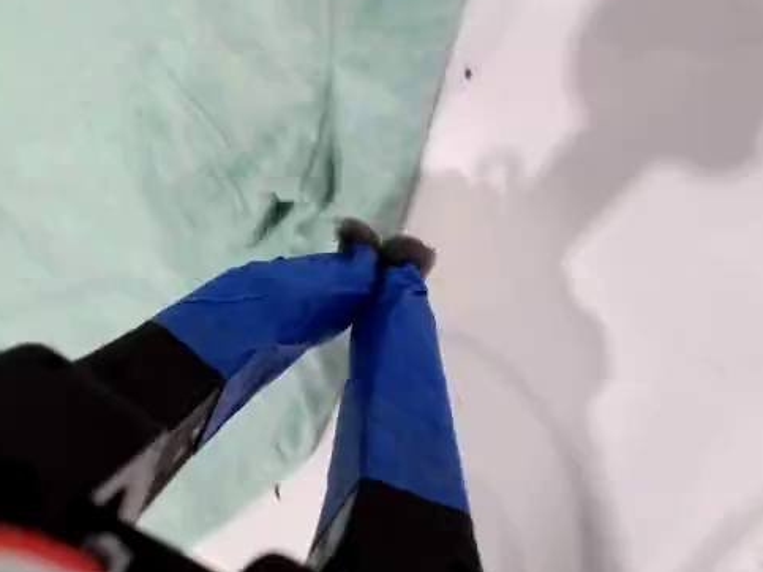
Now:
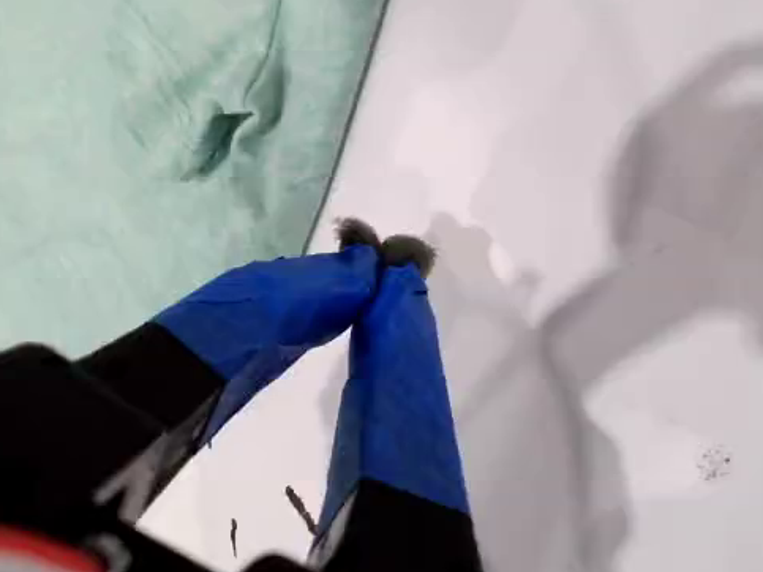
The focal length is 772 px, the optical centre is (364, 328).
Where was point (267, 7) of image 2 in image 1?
[317, 94]
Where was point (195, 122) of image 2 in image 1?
[249, 208]
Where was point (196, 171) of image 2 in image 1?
[247, 246]
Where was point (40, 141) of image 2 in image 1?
[63, 186]
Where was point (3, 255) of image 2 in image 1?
[34, 295]
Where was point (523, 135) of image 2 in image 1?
[591, 243]
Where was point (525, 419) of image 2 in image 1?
[605, 513]
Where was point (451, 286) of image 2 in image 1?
[524, 384]
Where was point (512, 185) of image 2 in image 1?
[582, 291]
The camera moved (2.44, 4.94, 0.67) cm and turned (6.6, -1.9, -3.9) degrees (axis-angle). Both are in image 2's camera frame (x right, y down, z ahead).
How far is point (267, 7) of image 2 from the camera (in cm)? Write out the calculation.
In image 1: (317, 94)
Lens distortion: small
Without the rotation = (317, 94) rotated by (-6.6, 1.9, 3.9) degrees = (356, 187)
Disparity in y = 187 - 7 = 180 px
Pixels from centre = 187 - 328 = -141 px
Depth = (focal length · move down - pixels from centre · move ahead) / disparity = (772 · 4.94 - (-141) · 0.67) / 180 = (3813.68 - (-94.47)) / 180 = 3908.15 / 180 = 21.7 cm
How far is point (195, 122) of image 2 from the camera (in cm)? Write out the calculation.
In image 1: (249, 208)
Lens distortion: small
Without the rotation = (249, 208) rotated by (-6.6, 1.9, 3.9) degrees = (282, 292)
Disparity in y = 292 - 122 = 170 px
Pixels from centre = 292 - 328 = -36 px
Depth = (focal length · move down - pixels from centre · move ahead) / disparity = (772 · 4.94 - (-36) · 0.67) / 170 = (3813.68 - (-24.12)) / 170 = 3837.8 / 170 = 22.6 cm
